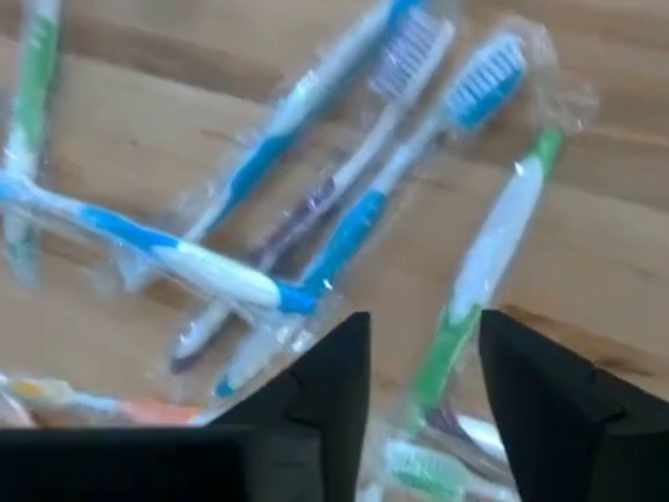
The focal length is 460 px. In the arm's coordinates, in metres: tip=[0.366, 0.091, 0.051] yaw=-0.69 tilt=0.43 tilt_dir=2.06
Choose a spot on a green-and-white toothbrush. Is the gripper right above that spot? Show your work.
Green-and-white toothbrush: at (485, 270)
Where the gripper would land: (480, 274)
Error right in the picture ≈ 0.002 m
Error up in the picture ≈ 0.001 m
Picture right, in the arm's axes = (cos(yaw), sin(yaw)) = (cos(-0.69), sin(-0.69)) = (0.771, -0.637)
Picture up, in the arm's axes = (-sin(yaw), cos(yaw)) = (0.637, 0.771)
Move = error right × picture right + error up × picture up = 0.002 × (0.771, -0.637) + 0.001 × (0.637, 0.771) = (0.002, -0.001) m
New position = tip + move = (0.366, 0.091) + (0.002, -0.001) = (0.368, 0.090) m
Length of the move = √(0.002² + (-0.001)²) = 0.002 m
Lined up (within 0.02 m)? 0.002 < 0.02, so yes
